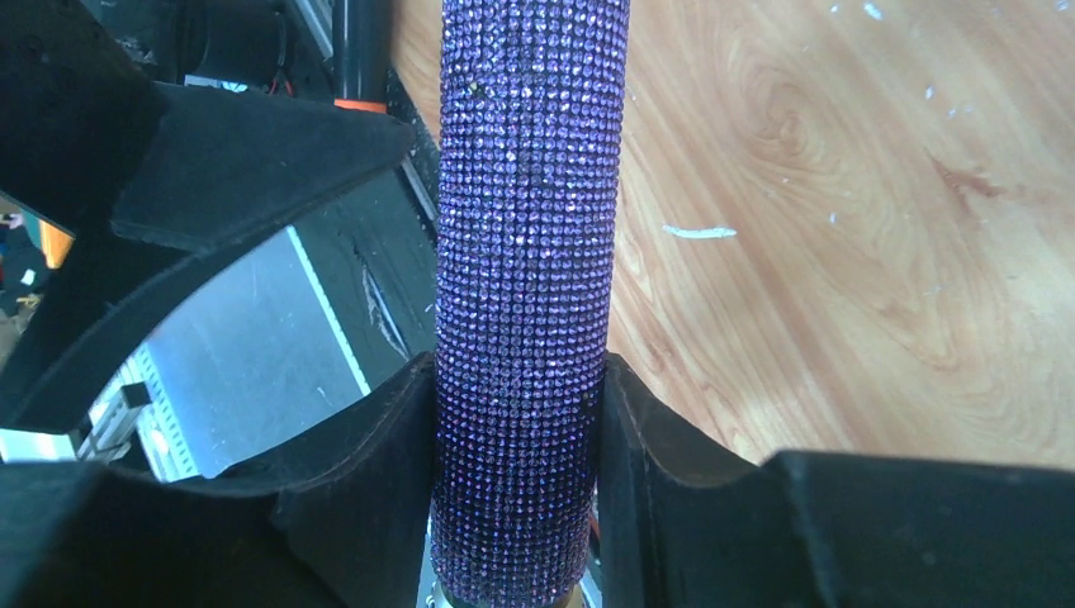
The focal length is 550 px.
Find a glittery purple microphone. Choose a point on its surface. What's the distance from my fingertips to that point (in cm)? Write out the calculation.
Where the fingertips would meet: pixel (510, 366), depth ≈ 14.9 cm
Glittery purple microphone: pixel (535, 51), depth ≈ 9.6 cm
Ahead = object depth - fingertip depth = 9.6 - 14.9 = -5.3 cm
Right of the fingertips ≈ 0.7 cm
Down from the fingertips ≈ -6.2 cm
Distance = √(ahead² + right² + down²) = √((-5.3)² + 0.7² + (-6.2)²) = 8.2 cm
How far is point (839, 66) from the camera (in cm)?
21.5
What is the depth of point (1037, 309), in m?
0.192
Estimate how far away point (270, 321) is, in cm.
47.2
